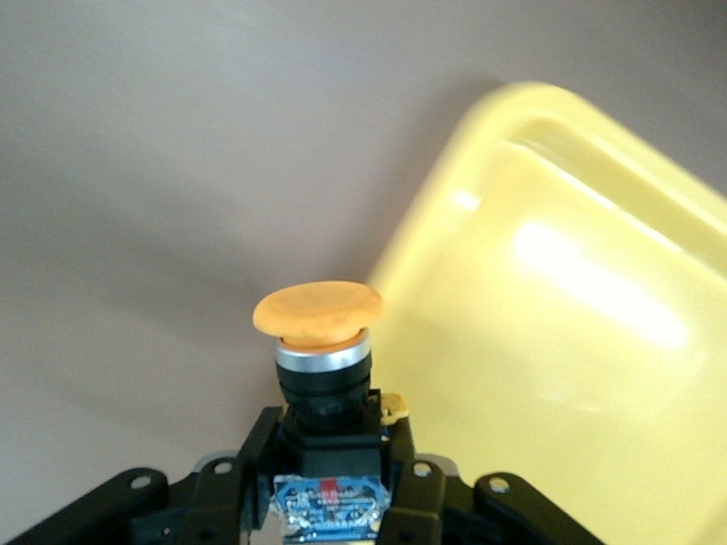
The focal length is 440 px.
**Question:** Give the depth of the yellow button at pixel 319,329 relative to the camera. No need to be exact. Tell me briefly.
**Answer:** 13 centimeters from the camera.

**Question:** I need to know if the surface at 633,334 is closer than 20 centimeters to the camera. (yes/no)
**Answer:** no

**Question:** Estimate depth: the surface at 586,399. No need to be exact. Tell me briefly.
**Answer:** The surface at 586,399 sits about 27 centimeters away.

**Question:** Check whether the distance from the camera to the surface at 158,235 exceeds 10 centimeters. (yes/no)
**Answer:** yes

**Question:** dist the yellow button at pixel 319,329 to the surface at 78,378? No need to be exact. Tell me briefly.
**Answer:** Best guess: 19 centimeters.

